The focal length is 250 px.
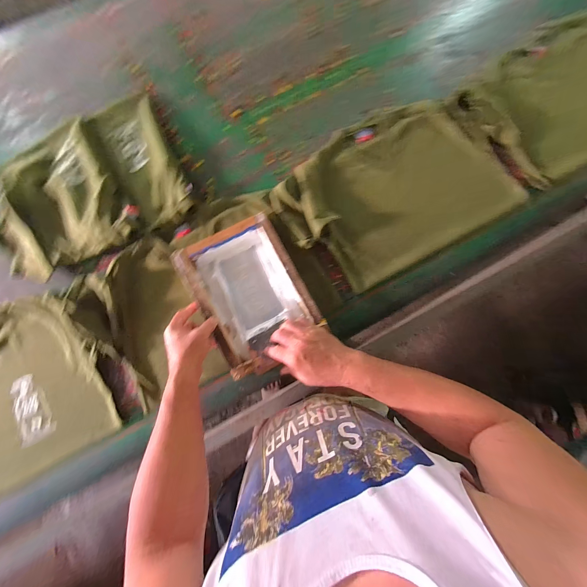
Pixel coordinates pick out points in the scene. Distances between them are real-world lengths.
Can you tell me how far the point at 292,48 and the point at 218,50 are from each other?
0.193 metres

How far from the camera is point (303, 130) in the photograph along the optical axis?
65.6cm

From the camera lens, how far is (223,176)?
0.626m

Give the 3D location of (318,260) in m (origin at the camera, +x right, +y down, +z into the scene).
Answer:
(0.059, -0.078, 0.590)

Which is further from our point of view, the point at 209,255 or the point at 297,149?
the point at 297,149

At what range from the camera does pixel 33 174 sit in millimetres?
594

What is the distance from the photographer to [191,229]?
1.959 feet

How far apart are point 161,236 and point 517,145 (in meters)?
0.876

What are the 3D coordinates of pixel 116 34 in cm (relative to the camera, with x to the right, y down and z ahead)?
(-53.5, -78.2, 76.1)

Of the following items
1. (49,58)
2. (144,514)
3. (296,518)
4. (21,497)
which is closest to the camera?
(296,518)

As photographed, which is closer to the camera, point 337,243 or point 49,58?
point 337,243

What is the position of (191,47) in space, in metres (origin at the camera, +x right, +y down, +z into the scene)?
(-0.265, -0.636, 0.652)

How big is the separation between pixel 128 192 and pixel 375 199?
0.577 metres

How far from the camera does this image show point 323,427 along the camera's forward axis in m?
0.370

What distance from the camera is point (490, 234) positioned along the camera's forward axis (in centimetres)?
60.2

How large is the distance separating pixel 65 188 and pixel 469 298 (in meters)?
0.952

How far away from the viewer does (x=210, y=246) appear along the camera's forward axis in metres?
0.570

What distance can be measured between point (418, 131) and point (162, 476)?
86.3 centimetres

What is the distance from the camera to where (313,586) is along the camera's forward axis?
0.204 m

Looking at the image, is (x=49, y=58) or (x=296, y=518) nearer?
(x=296, y=518)

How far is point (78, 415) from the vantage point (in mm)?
540

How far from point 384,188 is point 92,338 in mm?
738

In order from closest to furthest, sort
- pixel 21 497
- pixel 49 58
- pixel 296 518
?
1. pixel 296 518
2. pixel 21 497
3. pixel 49 58
